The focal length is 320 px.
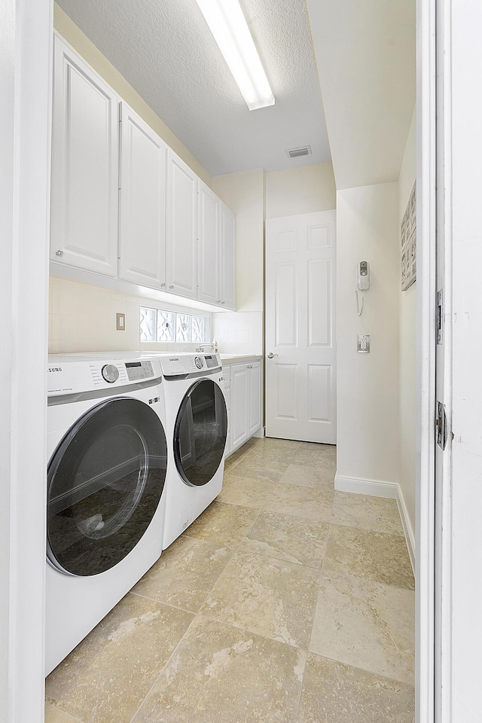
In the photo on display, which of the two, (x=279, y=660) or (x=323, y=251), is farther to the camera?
(x=323, y=251)

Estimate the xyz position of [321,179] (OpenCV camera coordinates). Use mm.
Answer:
(887, -1993, 3539)

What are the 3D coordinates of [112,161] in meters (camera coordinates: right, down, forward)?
(-0.71, -1.10, 1.77)

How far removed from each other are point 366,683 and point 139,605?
826mm

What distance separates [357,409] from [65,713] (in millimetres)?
2019

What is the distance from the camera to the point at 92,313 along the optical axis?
2041 millimetres

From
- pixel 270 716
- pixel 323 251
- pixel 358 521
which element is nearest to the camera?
pixel 270 716

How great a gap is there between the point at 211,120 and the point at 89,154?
1699 millimetres

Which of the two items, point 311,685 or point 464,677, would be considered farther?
point 311,685

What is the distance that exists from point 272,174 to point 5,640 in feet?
13.8

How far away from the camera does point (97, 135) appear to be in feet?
5.47

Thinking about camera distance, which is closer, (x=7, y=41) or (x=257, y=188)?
(x=7, y=41)

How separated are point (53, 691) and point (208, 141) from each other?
381cm

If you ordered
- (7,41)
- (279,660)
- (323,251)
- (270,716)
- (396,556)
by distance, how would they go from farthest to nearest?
(323,251) → (396,556) → (279,660) → (270,716) → (7,41)

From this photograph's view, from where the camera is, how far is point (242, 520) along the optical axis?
6.21 ft

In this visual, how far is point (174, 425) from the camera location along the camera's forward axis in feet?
5.07

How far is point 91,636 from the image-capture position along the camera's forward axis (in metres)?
1.13

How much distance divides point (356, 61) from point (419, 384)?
4.51 feet

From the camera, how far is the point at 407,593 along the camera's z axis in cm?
133

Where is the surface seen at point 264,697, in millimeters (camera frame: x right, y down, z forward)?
(68, 968, 932)

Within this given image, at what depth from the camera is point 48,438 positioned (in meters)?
0.91

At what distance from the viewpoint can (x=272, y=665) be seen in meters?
1.03

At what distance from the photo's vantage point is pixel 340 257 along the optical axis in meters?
2.31
